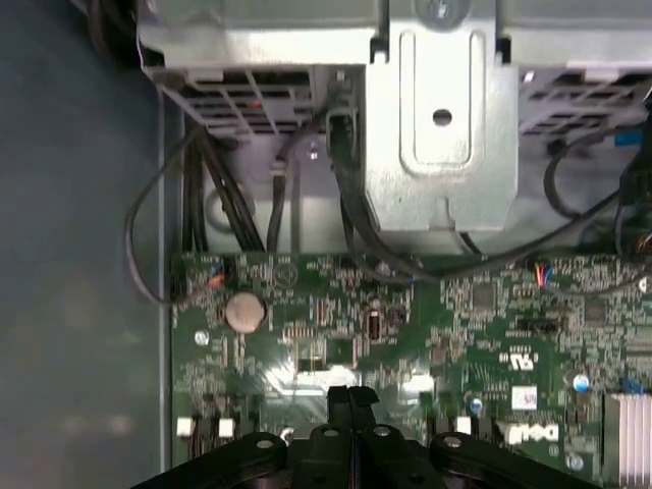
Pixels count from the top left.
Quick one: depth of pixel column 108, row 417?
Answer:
~15.7 cm.
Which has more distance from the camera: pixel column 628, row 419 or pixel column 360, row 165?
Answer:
Pixel column 628, row 419.
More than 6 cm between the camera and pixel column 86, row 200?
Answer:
Yes.
